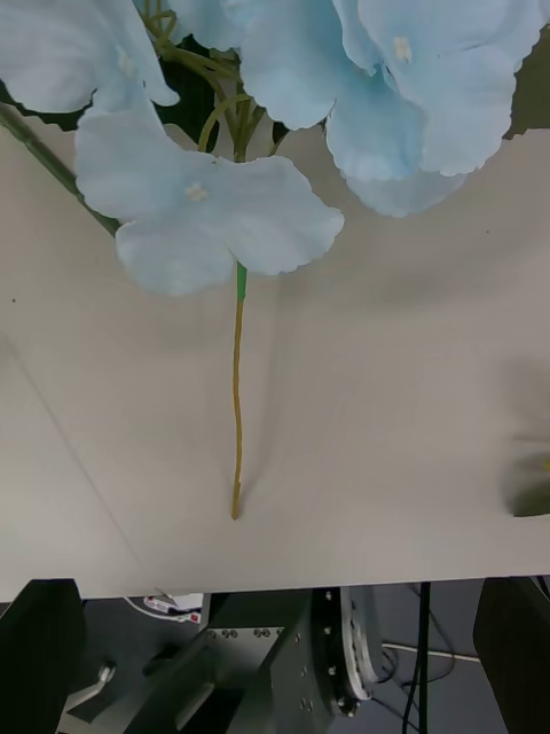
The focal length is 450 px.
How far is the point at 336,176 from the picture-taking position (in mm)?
191

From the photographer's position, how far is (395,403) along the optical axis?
0.756ft

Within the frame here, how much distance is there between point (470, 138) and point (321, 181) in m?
0.096

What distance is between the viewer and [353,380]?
0.755 ft

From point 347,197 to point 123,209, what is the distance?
0.111 m

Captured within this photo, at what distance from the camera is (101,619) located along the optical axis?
165.3 cm

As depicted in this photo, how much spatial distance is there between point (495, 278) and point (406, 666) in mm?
1611

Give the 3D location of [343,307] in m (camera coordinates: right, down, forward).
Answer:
(0.035, -0.029, 0.215)

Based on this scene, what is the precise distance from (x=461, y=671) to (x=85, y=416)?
5.250ft

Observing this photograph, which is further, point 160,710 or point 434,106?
point 160,710

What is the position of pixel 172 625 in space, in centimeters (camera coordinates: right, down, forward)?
(-34.1, 90.7, 157.6)

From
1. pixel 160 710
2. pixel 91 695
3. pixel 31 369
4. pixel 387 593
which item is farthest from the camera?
pixel 91 695

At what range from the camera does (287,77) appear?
91 millimetres

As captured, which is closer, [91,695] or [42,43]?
[42,43]

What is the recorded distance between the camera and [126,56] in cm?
10.1

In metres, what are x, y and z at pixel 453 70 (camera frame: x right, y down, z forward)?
(0.040, -0.064, 0.096)

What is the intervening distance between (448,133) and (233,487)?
230 millimetres

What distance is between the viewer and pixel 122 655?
1.734 m

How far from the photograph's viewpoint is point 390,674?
145.6 centimetres

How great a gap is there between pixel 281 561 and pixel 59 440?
0.553 ft

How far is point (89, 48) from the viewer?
0.103 meters

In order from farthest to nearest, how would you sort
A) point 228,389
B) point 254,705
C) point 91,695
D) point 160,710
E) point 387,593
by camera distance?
point 91,695
point 387,593
point 160,710
point 254,705
point 228,389
